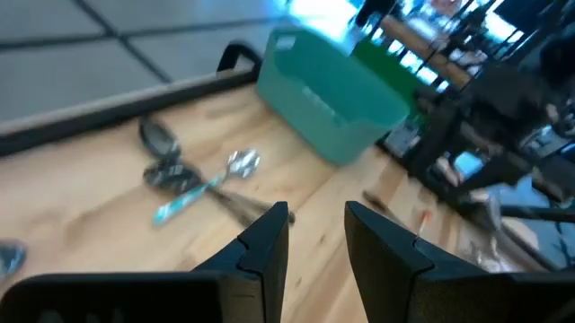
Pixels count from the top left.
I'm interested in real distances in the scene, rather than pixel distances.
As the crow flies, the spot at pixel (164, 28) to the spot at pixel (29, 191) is 88.0 inches.
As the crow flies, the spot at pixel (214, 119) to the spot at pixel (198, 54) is 74.4 inches.
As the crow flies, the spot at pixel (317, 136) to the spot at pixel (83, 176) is 13.5 inches.
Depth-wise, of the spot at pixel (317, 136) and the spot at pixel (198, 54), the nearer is the spot at pixel (317, 136).
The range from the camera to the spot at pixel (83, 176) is 12.5 inches.
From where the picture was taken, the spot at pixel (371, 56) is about 67.6 inches away.
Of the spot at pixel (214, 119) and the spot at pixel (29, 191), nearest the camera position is the spot at pixel (29, 191).
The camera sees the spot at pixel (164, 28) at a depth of 84.4 inches.
